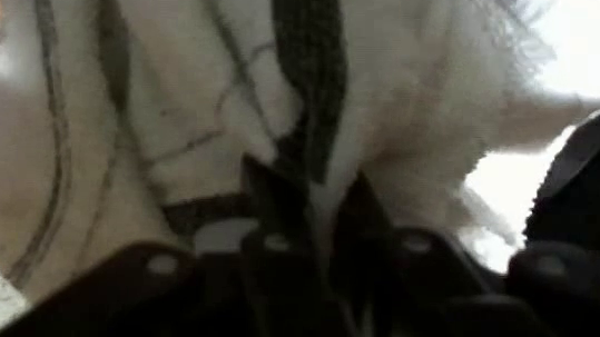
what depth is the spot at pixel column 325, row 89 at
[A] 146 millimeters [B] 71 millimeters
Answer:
A
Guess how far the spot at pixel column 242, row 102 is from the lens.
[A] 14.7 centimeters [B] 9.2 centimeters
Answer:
A
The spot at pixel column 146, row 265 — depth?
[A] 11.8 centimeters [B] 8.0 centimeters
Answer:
A
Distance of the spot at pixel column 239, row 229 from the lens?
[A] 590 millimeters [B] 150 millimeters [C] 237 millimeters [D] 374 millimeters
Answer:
B
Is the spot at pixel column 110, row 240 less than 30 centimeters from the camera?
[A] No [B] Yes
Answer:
B
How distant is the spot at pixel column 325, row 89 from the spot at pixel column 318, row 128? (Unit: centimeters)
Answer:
0.7 centimeters.
